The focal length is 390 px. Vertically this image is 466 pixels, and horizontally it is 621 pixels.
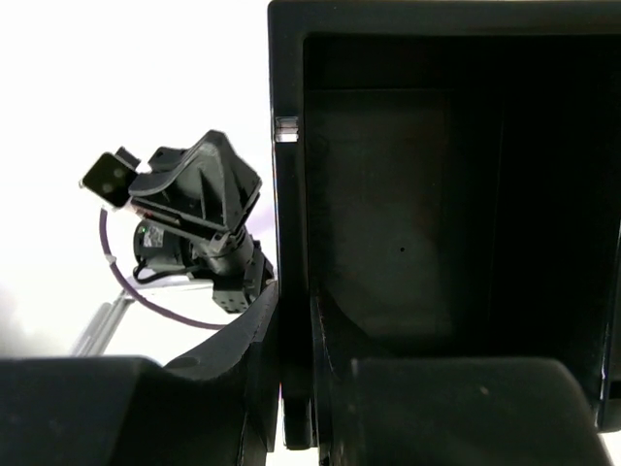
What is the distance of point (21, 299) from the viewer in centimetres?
75.3

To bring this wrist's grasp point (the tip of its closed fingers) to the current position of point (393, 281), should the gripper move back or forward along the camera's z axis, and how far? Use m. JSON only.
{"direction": "forward", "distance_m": 0.049}

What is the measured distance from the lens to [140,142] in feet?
2.09

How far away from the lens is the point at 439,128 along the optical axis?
18.3cm

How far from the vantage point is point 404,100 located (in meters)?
0.18

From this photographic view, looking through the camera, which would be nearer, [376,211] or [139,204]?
[376,211]

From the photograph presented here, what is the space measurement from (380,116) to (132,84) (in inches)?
22.13

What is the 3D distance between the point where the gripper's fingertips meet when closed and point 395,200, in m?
0.07

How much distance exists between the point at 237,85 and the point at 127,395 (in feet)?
2.08

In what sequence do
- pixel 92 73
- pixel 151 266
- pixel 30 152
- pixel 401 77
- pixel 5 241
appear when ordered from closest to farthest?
pixel 401 77 → pixel 151 266 → pixel 92 73 → pixel 30 152 → pixel 5 241

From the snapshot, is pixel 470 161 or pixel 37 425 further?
pixel 470 161

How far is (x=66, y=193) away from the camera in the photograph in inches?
26.46

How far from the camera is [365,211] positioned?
19.0 centimetres

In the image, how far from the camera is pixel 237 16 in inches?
21.98

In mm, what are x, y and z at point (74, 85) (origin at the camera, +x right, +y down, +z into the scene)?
(-382, -240, 608)

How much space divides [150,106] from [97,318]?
1.420 feet

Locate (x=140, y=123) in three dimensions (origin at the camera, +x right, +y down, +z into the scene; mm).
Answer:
(-283, -184, 626)

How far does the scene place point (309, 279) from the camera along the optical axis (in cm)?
12.6

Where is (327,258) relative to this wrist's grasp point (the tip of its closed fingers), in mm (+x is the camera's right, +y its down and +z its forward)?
(13, -8, 43)

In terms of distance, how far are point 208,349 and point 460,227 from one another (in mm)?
151

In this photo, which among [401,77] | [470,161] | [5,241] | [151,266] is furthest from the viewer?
[5,241]

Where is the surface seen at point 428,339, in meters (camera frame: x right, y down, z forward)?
(0.062, 0.055, 0.204)

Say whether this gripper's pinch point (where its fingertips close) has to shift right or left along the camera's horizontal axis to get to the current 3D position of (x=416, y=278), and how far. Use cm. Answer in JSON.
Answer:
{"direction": "right", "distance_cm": 5.9}

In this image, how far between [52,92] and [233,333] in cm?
70.6

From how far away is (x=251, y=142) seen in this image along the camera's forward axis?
629 millimetres

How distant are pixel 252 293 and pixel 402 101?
0.33 m

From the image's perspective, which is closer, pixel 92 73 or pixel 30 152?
pixel 92 73
